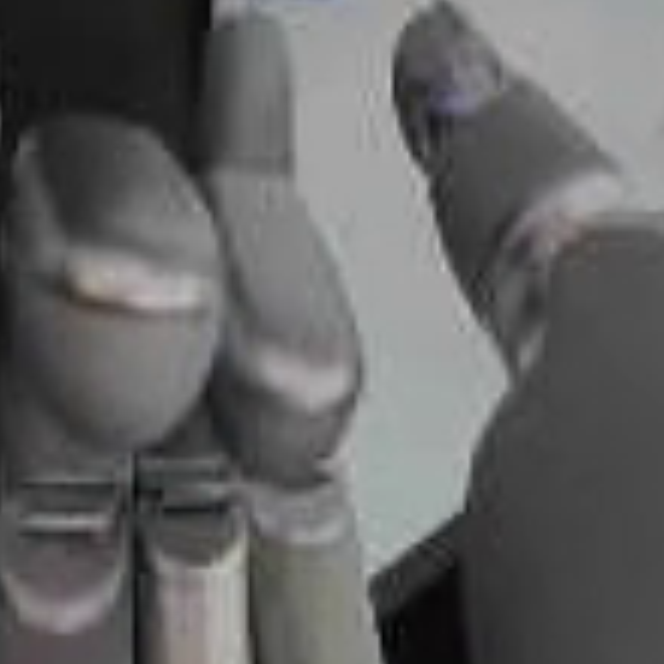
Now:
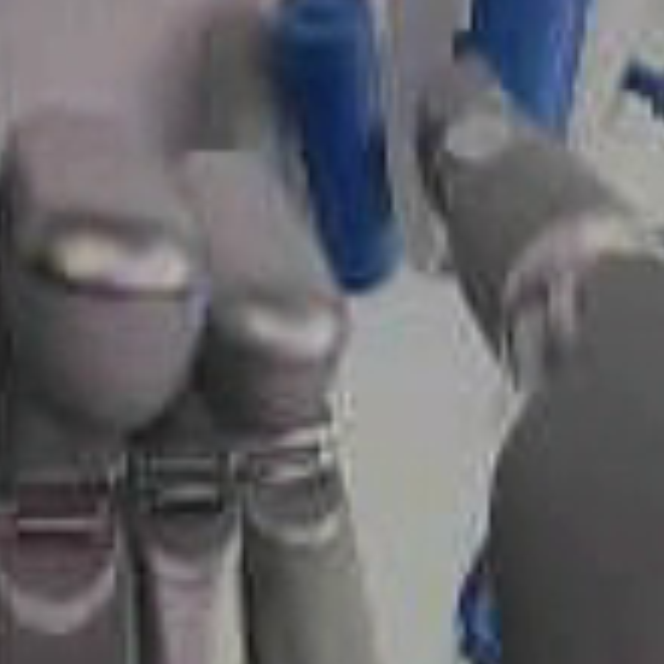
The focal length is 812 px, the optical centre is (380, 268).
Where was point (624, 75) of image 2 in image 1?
out of view
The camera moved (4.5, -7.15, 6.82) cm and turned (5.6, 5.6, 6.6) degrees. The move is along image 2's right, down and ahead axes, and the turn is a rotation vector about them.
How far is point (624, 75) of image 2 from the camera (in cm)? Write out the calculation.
Same point in image 1: out of view, so can't triangulate
Depth by eye: about 24.4 cm
